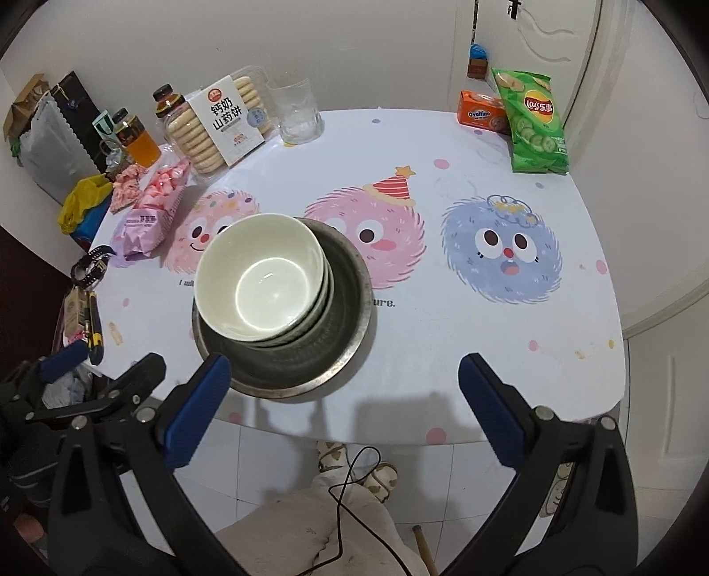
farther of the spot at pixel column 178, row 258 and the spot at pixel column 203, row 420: spot at pixel column 178, row 258
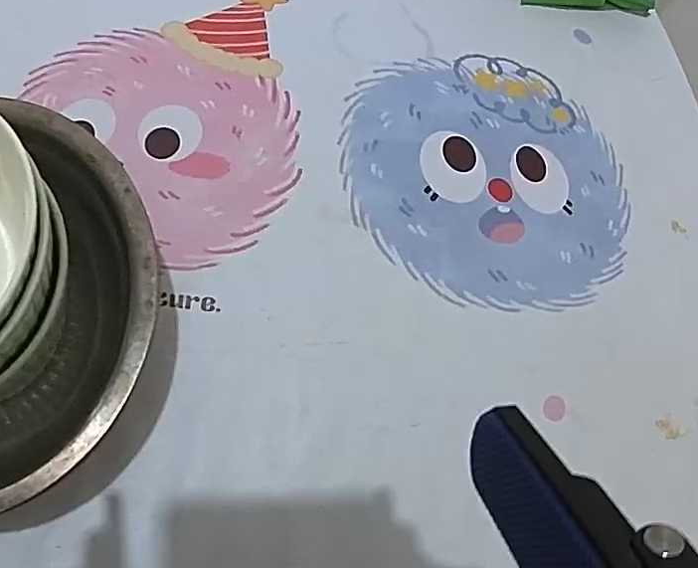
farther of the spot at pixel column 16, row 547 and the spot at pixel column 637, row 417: spot at pixel column 637, row 417
